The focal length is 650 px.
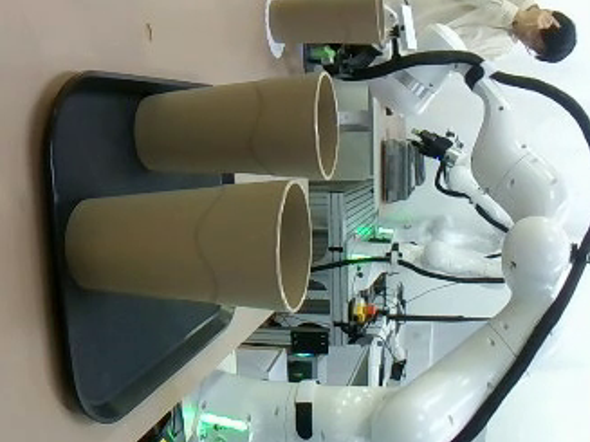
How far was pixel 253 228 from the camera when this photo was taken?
388mm

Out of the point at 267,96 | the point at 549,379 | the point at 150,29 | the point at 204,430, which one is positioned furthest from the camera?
the point at 549,379

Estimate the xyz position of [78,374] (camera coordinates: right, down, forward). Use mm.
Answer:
(-153, 107, 435)

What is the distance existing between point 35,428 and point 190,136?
0.252 meters

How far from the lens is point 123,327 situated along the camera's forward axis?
0.530 m

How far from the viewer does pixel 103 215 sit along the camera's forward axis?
0.429 meters

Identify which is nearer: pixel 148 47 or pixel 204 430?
pixel 148 47

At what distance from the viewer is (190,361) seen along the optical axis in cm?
62.9

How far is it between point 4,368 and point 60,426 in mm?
83

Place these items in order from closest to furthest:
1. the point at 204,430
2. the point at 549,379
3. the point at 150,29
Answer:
the point at 150,29, the point at 204,430, the point at 549,379

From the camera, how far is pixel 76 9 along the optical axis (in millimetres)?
452

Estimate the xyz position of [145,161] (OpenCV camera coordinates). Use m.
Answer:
(-0.126, -0.052, 0.545)

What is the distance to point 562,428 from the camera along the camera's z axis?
341.7cm

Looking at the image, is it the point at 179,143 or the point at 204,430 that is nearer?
the point at 179,143

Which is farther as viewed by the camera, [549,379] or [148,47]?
[549,379]

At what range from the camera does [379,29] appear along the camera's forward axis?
0.893m

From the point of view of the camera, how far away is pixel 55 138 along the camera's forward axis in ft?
1.333

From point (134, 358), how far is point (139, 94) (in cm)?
22.8

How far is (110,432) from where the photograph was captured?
502 mm

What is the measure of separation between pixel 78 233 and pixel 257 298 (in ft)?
0.438

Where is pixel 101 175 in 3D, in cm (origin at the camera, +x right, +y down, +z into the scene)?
(-14.8, -3.6, 49.1)

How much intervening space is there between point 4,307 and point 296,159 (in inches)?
9.30

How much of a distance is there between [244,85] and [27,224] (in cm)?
20.5
